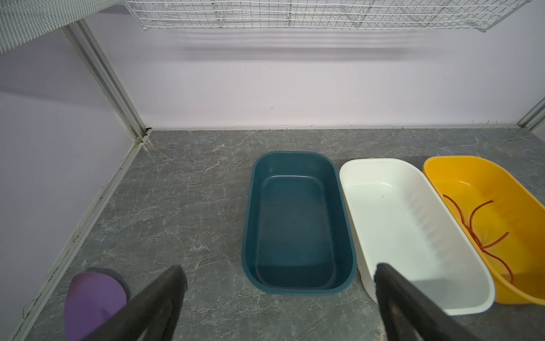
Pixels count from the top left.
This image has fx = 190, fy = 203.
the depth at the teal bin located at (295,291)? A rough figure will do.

24 cm.

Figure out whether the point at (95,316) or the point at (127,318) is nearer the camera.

The point at (127,318).

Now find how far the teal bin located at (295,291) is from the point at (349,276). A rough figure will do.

7 cm.

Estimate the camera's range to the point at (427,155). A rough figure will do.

49 cm.

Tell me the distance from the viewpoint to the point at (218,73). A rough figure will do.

48 cm.

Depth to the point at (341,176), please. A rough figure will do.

37 cm.

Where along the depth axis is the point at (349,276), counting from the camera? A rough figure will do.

25 cm.

